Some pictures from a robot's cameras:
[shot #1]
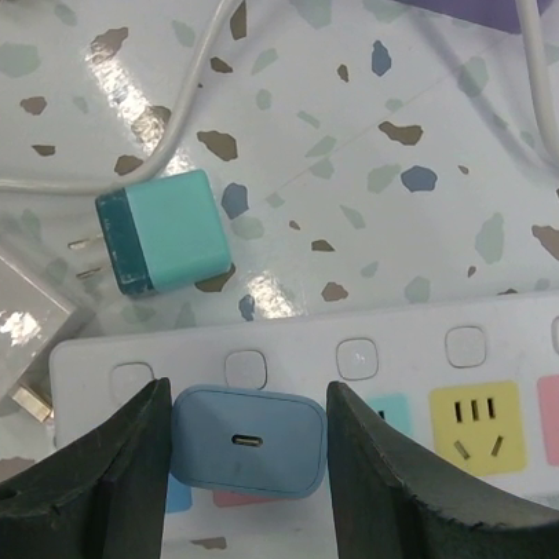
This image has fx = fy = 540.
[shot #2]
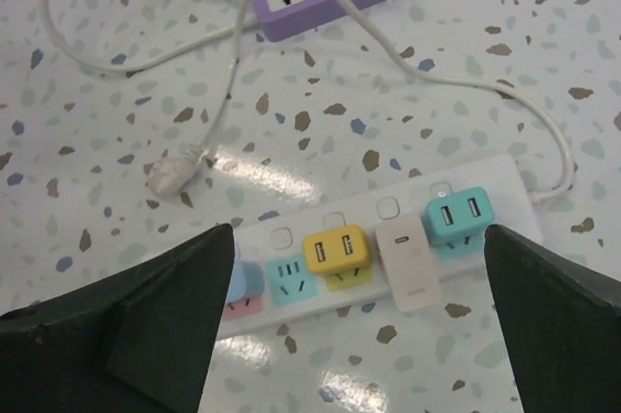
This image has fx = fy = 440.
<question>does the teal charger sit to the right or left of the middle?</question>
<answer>right</answer>
